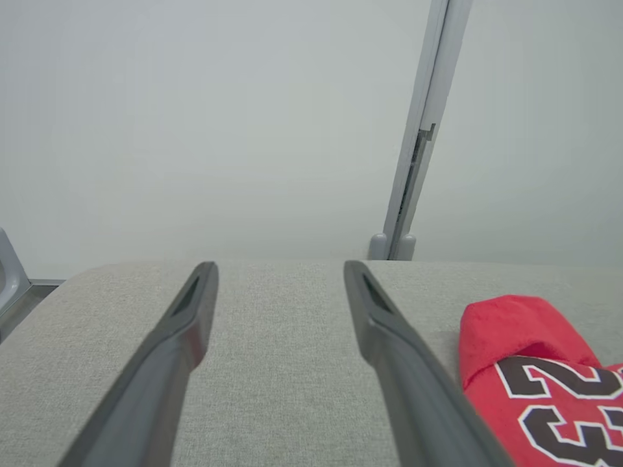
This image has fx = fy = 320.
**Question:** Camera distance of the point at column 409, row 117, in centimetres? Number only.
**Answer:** 66.6

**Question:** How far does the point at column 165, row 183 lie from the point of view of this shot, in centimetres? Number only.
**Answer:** 69.0

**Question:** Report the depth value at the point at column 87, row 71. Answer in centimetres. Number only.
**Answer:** 55.7

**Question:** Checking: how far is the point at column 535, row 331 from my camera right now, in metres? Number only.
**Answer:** 0.276

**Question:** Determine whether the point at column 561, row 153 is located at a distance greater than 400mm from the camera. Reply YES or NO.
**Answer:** YES

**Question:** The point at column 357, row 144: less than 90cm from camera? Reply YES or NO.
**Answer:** YES

